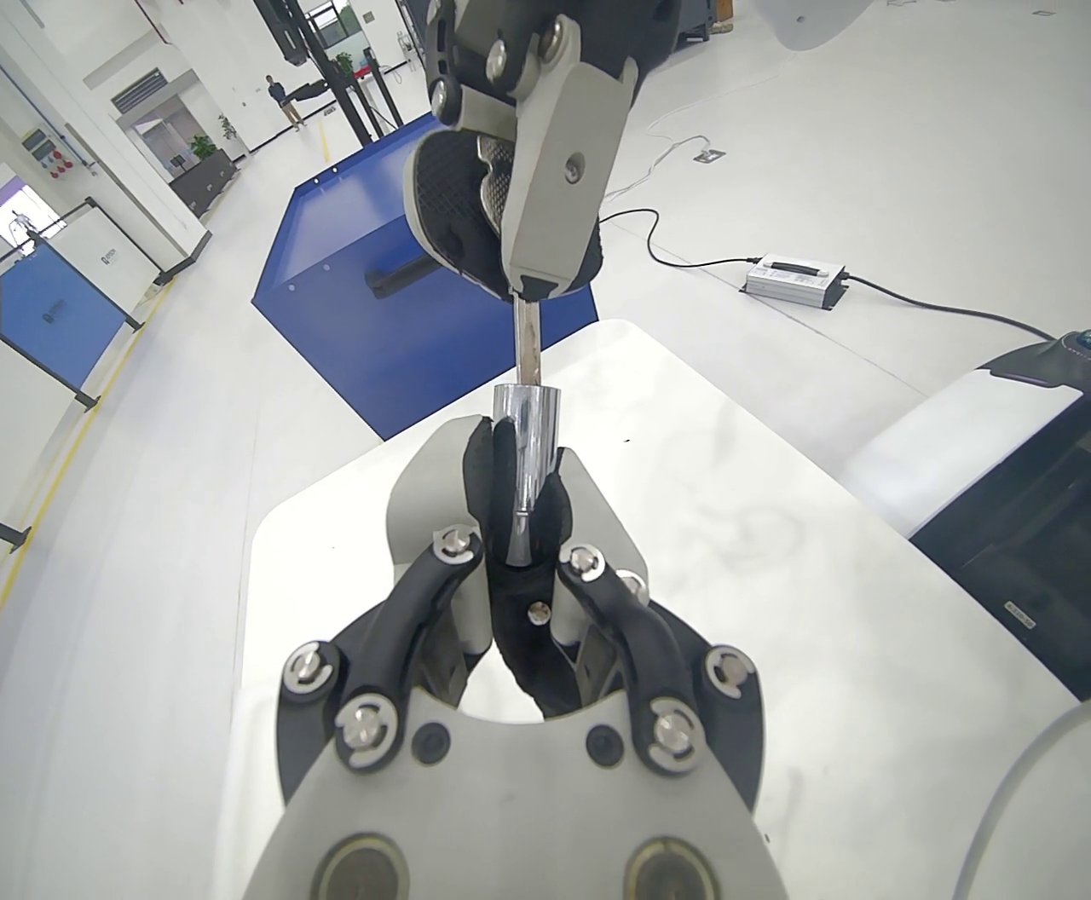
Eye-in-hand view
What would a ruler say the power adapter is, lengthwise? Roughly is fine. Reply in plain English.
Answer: Probably 1 ft.
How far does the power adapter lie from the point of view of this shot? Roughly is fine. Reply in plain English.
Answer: 4 ft, roughly.
